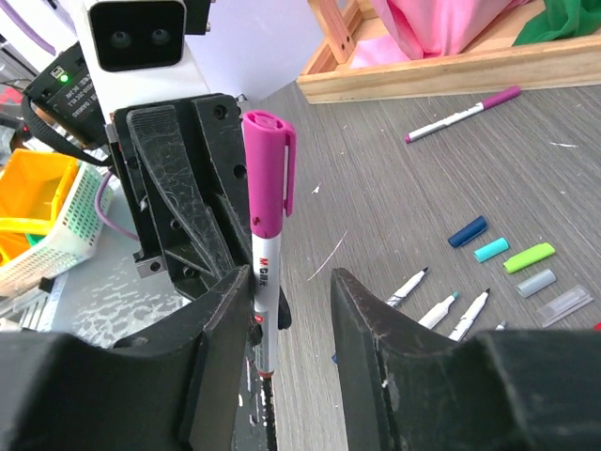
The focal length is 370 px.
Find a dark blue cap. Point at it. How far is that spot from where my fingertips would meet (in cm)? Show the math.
Where the fingertips would meet: pixel (290, 274), depth ≈ 14.9 cm
Dark blue cap: pixel (476, 227), depth ≈ 36.9 cm
Ahead = object depth - fingertip depth = 36.9 - 14.9 = 22.0 cm
Right of the fingertips ≈ 18.4 cm
Down from the fingertips ≈ -2.0 cm
Total distance = √(ahead² + right² + down²) = √(22.0² + 18.4² + (-2.0)²) = 28.7 cm
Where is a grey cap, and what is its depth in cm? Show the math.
Pixel: (546, 277)
Edge pixels: (519, 292), (553, 274)
Span in pixels = √((553 - 519)² + (292 - 274)²) = 38 px
Real span ≈ 3.2 cm
Distance from the camera = focal length · real span / span in pixels = 370 · 3.2 / 38 = 31.2 cm
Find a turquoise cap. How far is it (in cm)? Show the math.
Pixel: (500, 244)
Edge pixels: (475, 257), (506, 242)
Span in pixels = √((506 - 475)² + (257 - 242)²) = 34 px
Real span ≈ 3.2 cm
Distance from the camera = focal length · real span / span in pixels = 370 · 3.2 / 34 = 34.8 cm
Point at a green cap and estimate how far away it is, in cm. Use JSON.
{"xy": [541, 251], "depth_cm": 32.6}
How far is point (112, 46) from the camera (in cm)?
17.3
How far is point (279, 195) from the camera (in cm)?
11.7
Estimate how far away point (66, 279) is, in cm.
76.0
